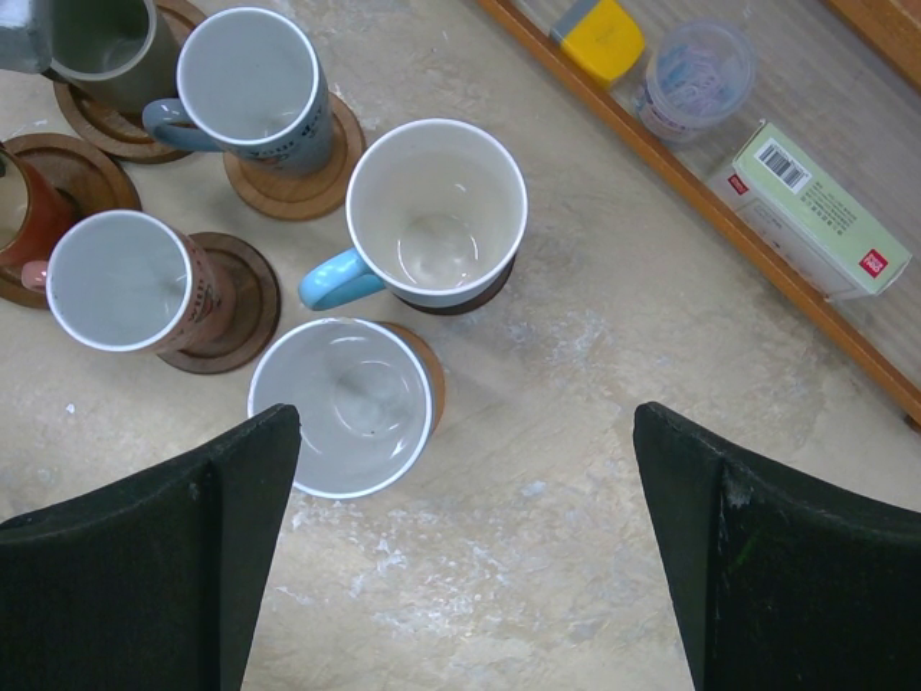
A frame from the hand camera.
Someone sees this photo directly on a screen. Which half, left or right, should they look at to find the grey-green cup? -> Left.
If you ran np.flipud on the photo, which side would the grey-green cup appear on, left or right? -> Left.
